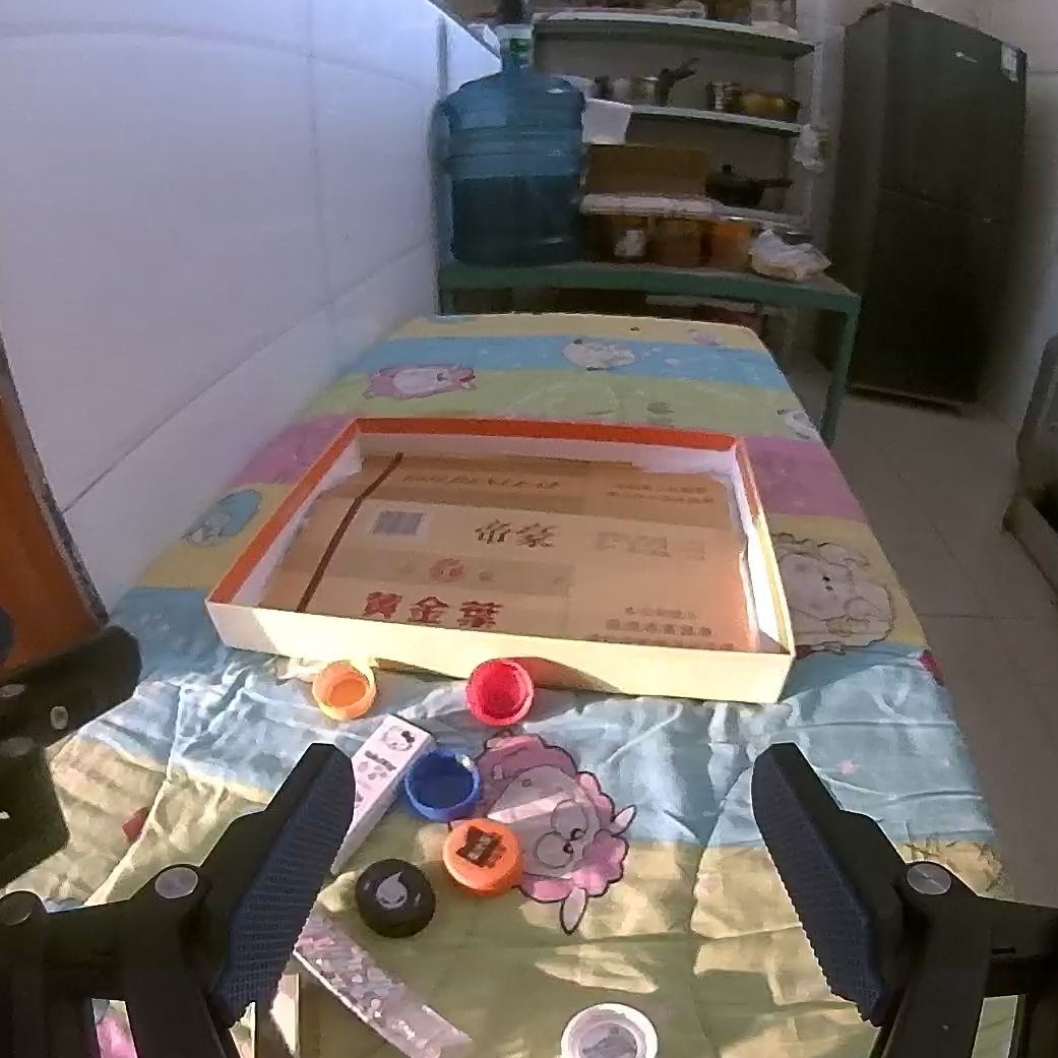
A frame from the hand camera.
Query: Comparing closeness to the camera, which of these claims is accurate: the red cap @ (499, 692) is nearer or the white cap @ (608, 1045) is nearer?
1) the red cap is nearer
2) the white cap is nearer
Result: 2
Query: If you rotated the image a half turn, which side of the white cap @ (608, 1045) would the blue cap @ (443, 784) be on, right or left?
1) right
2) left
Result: 1
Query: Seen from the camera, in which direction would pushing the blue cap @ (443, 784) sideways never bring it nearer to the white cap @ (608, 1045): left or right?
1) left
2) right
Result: 1
